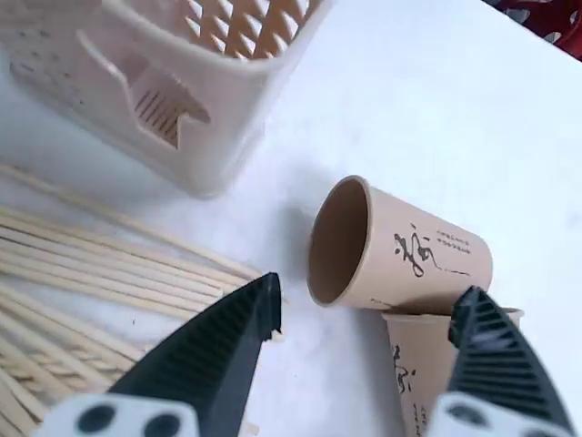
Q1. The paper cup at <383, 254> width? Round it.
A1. Around 5 centimeters.

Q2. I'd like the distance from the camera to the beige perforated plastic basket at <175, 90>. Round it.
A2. Around 27 centimeters.

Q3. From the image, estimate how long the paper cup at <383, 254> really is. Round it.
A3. Around 10 centimeters.

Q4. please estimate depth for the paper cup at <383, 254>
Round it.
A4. Around 19 centimeters.

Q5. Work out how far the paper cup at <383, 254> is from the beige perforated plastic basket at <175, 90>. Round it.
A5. Around 18 centimeters.

